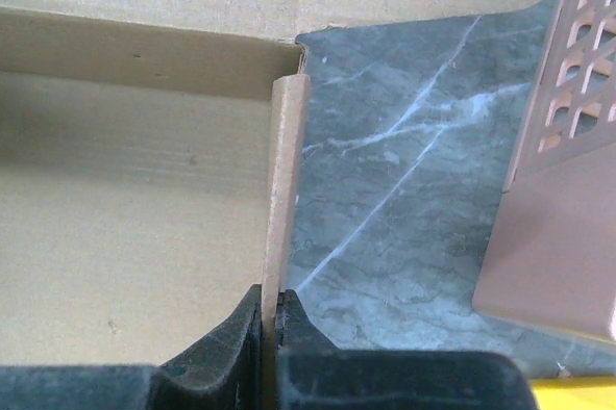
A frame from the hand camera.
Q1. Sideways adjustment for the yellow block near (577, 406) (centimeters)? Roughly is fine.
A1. Roughly 14 centimeters to the right.

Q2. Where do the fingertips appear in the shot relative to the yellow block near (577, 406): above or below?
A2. The fingertips appear above the yellow block near (577, 406) in the shot.

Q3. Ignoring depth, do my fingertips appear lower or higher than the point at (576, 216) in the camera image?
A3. In the camera image, the fingertips appear lower than the point at (576, 216).

